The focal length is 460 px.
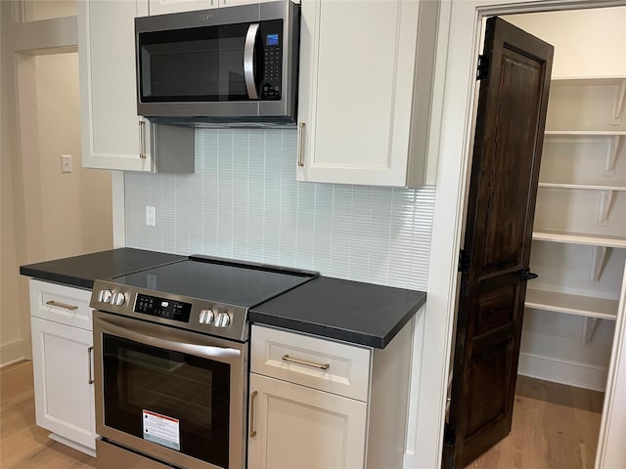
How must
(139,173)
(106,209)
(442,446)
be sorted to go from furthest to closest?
(106,209) → (139,173) → (442,446)

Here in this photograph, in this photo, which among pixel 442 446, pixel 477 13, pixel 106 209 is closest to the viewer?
pixel 477 13

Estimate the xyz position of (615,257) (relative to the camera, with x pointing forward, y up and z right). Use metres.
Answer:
(2.95, -0.15, 1.93)

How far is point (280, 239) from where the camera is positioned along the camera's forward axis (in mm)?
2311

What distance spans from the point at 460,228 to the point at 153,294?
4.20 ft

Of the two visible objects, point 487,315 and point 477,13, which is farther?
point 487,315

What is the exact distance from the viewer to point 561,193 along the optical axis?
2992 mm

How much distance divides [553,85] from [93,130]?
2658mm

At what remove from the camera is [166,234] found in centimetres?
261

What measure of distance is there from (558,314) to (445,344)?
1.59 meters

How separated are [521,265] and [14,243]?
10.3 feet

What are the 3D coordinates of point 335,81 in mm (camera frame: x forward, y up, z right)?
(1769, 584, 84)

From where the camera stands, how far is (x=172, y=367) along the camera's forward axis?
1802 millimetres

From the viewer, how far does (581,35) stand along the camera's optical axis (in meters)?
2.86

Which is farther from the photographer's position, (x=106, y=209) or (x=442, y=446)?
(x=106, y=209)

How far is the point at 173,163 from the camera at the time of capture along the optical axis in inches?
91.8

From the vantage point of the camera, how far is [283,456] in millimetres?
1696

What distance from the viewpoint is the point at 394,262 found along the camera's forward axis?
2.06 meters

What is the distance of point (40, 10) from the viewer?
2973 millimetres

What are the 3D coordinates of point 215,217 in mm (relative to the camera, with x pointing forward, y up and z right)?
(2463, 91, -517)

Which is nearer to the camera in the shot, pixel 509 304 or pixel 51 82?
pixel 509 304

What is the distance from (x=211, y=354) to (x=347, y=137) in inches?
37.7

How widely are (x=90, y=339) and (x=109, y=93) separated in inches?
45.3
